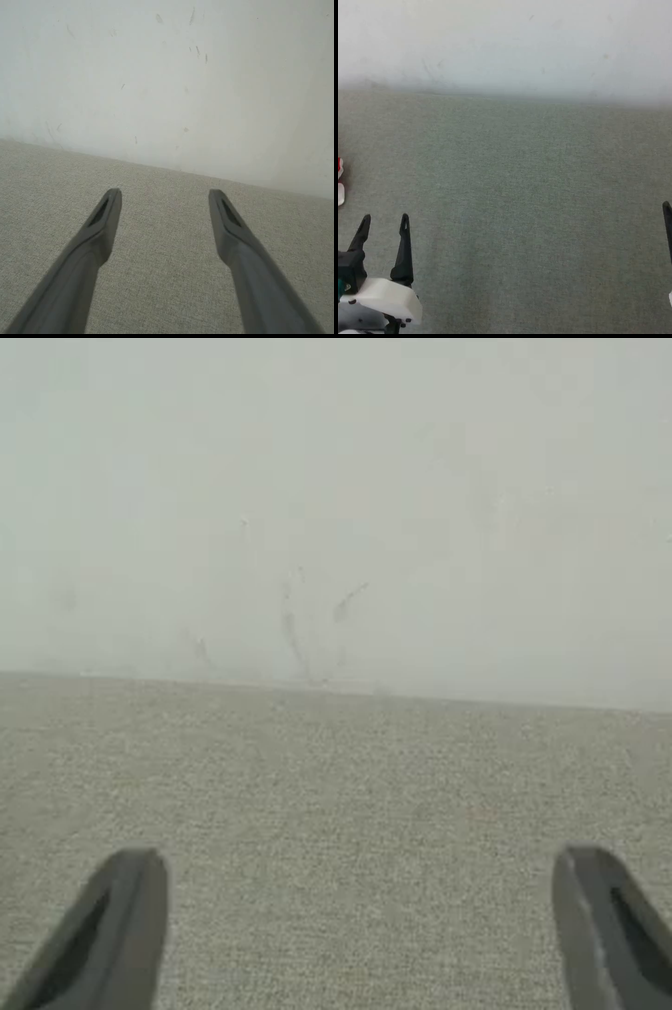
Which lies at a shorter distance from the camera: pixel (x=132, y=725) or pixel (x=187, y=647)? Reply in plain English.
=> Of pixel (x=132, y=725) and pixel (x=187, y=647), the lower depth value goes to pixel (x=132, y=725).
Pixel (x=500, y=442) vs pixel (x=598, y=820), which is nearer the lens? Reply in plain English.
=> Looking at pixel (x=500, y=442) and pixel (x=598, y=820), what sits nearer the lens is pixel (x=598, y=820).
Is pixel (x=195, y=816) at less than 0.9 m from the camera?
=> yes
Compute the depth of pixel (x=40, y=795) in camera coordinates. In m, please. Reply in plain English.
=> The distance from the camera to pixel (x=40, y=795) is 0.387 m.
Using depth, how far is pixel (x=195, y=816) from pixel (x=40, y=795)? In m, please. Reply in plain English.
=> The direct distance between pixel (x=195, y=816) and pixel (x=40, y=795) works out to 0.063 m.
